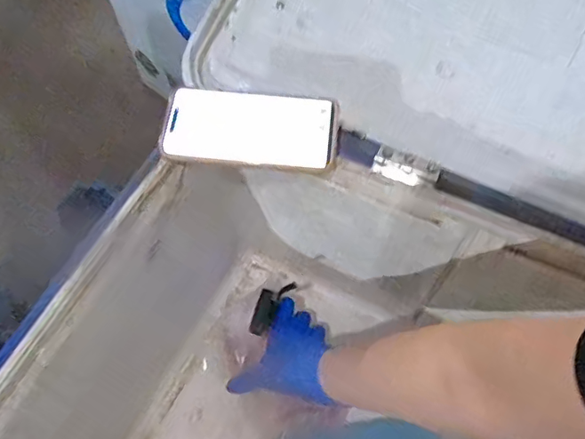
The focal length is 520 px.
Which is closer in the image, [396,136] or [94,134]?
[396,136]

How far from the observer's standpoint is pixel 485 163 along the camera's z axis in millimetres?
566

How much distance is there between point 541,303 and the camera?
20.69 inches

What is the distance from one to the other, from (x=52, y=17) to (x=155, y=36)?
0.902 meters

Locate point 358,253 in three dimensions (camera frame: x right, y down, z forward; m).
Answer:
(0.079, 0.041, 0.619)

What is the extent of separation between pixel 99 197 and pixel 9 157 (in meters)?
0.593

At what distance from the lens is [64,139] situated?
1700mm

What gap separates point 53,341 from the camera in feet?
1.439

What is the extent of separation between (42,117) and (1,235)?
401 mm

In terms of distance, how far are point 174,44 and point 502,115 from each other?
937 millimetres

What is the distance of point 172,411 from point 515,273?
18.19 inches

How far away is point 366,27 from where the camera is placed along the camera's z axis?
639 mm

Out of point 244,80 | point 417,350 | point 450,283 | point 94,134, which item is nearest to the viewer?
point 417,350

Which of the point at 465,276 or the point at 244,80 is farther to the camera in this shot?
the point at 244,80

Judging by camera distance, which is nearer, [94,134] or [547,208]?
[547,208]

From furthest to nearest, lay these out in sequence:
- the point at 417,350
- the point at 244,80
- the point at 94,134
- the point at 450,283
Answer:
1. the point at 94,134
2. the point at 244,80
3. the point at 450,283
4. the point at 417,350

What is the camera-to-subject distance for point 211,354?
713mm

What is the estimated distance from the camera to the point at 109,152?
1.733 m

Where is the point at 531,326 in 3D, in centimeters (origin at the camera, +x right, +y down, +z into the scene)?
(16.2, 7.3, 35.3)

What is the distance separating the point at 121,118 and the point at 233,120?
4.450 ft

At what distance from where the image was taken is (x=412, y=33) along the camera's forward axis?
62.9 cm

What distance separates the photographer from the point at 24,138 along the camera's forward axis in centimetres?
167.0

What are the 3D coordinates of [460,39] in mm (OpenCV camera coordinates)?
(200, -215, 621)
